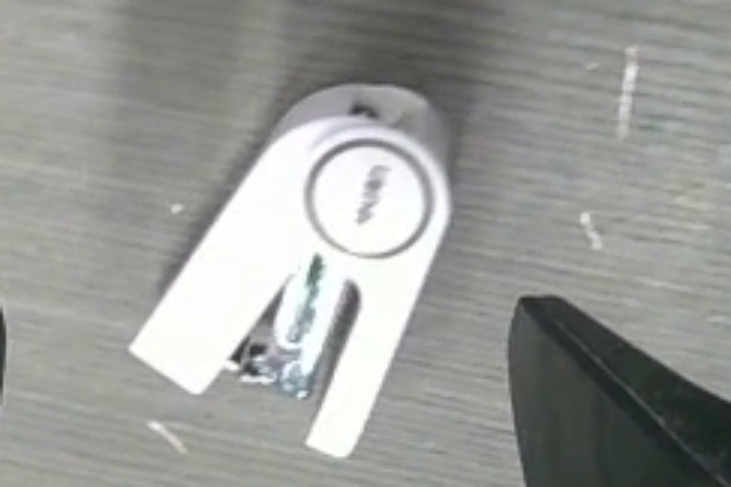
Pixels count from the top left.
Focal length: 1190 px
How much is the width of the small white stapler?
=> Maybe 3.5 centimetres.
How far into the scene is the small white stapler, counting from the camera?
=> I'd estimate 19.7 centimetres.
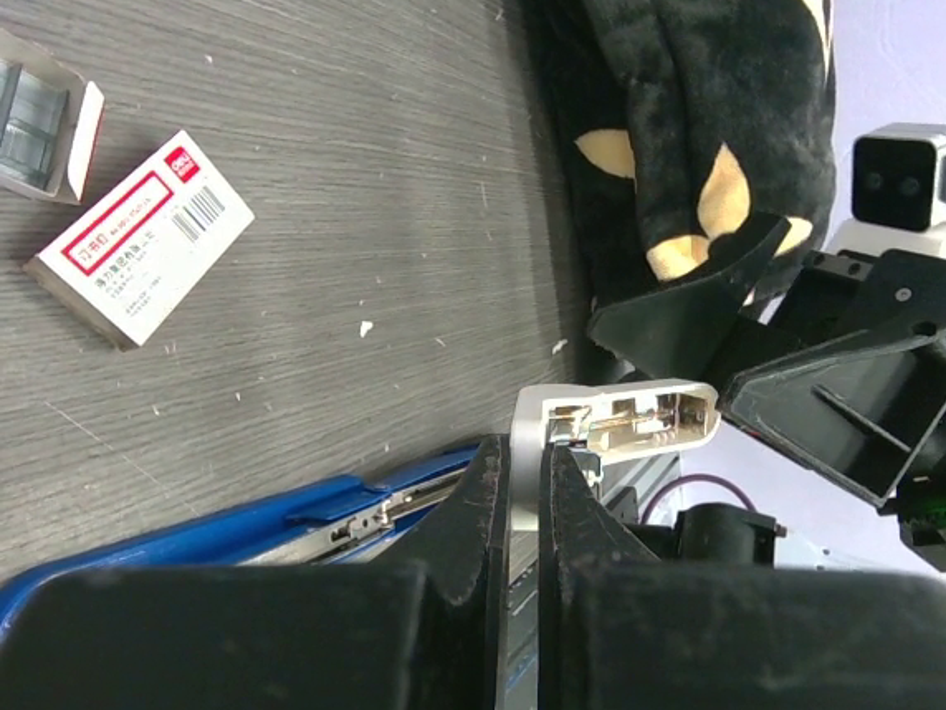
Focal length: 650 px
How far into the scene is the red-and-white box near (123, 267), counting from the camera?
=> I'd estimate 20.1 centimetres.
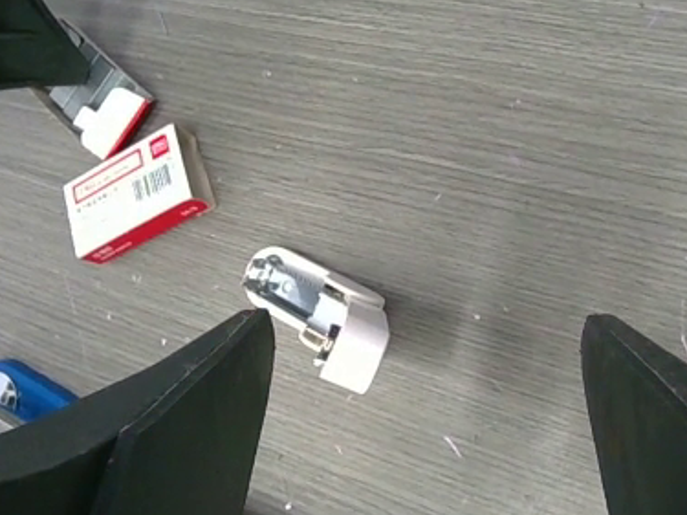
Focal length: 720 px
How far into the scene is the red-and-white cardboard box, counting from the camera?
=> I'd estimate 32.0 centimetres.
